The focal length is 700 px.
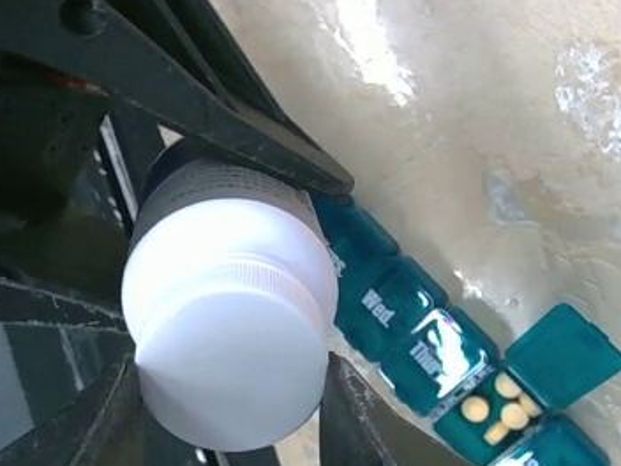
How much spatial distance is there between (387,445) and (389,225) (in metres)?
0.213

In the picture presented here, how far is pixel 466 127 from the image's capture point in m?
0.289

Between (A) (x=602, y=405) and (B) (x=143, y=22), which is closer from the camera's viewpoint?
(B) (x=143, y=22)

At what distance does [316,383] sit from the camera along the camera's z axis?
13.7cm

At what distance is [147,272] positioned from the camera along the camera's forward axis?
0.148 metres

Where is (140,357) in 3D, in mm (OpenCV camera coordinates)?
(-33, 24, 132)

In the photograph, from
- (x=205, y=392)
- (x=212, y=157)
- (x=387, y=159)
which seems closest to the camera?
(x=205, y=392)

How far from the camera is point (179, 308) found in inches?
5.05

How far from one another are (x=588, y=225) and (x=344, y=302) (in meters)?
0.096

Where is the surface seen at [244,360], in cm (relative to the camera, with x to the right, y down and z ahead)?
(-1.3, 2.5, 13.3)

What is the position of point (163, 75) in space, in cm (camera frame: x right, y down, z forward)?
(-3.3, -3.5, 15.6)

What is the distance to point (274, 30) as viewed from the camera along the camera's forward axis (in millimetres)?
326

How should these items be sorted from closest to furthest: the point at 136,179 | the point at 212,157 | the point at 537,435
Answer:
the point at 212,157 → the point at 537,435 → the point at 136,179

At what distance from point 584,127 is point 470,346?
0.091 m

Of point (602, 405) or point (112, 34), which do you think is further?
point (602, 405)

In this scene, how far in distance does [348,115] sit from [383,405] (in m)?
0.212

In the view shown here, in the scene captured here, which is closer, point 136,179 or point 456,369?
point 456,369

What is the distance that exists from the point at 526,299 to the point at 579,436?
5.5cm

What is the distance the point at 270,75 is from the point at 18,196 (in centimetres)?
15.8

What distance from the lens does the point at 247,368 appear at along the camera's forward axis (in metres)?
0.134

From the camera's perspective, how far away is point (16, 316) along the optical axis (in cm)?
17.4

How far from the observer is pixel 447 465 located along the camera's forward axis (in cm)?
8.8

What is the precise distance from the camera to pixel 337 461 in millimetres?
115
